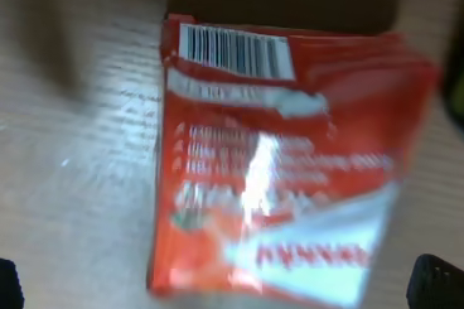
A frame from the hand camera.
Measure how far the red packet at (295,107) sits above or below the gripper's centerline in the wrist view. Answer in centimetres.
In the wrist camera image, the vertical offset of the red packet at (295,107) from the gripper's pointing line is 3.5 cm up.
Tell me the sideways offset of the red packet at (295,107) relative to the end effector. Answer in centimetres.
The left/right gap between the gripper fingers and the red packet at (295,107) measures 2.2 cm to the right.
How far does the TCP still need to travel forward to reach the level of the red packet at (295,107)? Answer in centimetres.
The along-axis distance from the fingertips to the red packet at (295,107) works out to 1.9 cm.
